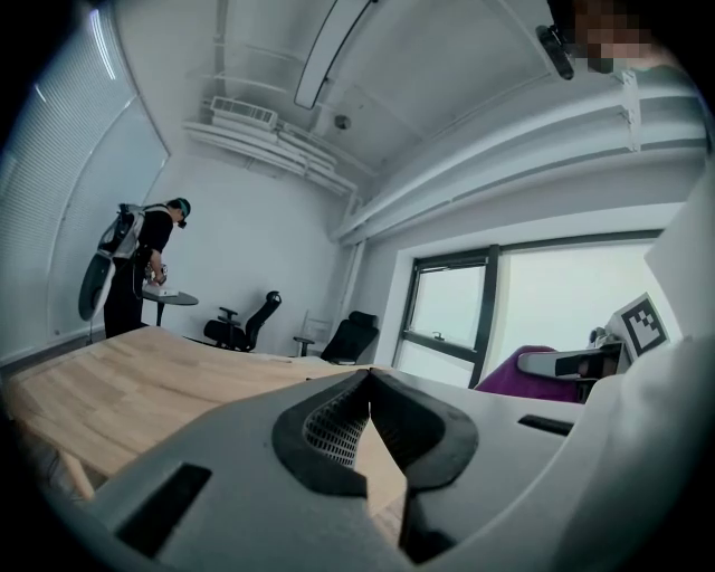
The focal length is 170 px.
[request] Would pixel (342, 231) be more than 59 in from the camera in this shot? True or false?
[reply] True.
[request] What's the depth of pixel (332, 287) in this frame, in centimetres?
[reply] Around 255.0 cm.
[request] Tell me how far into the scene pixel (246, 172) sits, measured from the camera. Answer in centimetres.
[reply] Around 188.9 cm.
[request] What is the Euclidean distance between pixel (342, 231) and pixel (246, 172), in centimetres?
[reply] Around 173.9 cm.
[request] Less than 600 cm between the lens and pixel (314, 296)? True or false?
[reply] True.
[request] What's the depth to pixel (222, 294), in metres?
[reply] Around 1.779 m.
